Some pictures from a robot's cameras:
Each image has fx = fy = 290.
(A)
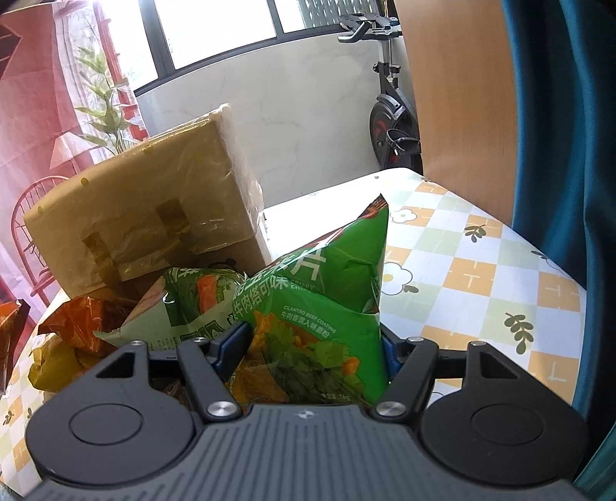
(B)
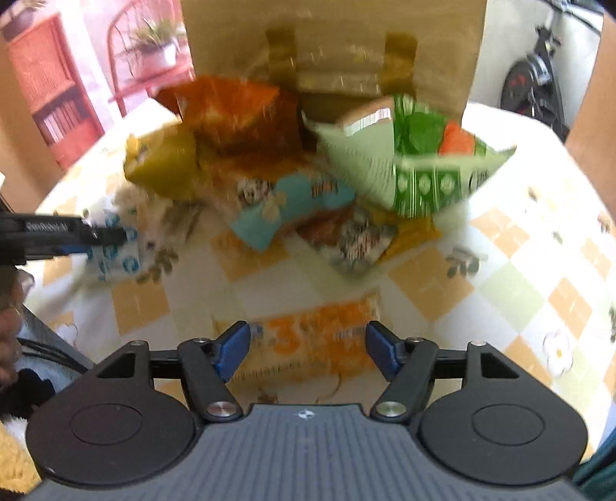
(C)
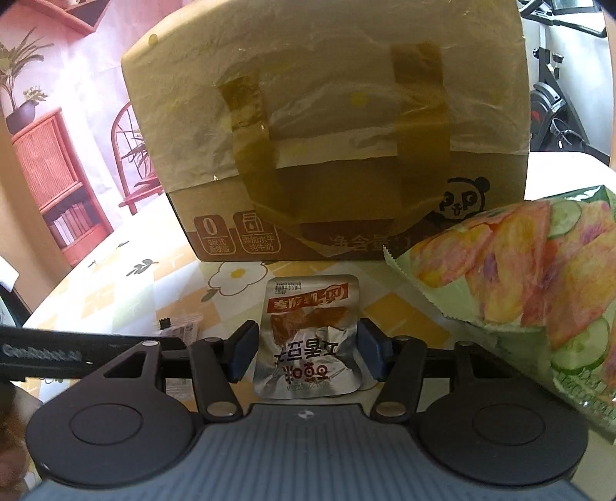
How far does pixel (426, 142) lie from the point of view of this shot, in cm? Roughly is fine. Approximately 14 cm
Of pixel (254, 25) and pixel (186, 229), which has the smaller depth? Pixel (254, 25)
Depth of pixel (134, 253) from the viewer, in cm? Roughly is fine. Approximately 34 cm
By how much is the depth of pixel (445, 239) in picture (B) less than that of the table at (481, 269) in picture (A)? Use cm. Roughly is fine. 4 cm
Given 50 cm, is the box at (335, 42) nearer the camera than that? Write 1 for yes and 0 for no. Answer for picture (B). 1
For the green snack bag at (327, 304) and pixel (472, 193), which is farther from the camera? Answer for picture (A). Pixel (472, 193)
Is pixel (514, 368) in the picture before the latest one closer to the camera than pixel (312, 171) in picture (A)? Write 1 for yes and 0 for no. 1
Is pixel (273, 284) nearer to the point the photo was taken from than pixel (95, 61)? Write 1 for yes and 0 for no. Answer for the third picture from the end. 1
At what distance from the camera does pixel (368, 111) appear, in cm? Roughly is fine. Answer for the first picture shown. Approximately 151 cm
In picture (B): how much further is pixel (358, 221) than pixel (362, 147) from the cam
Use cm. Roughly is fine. Approximately 7 cm
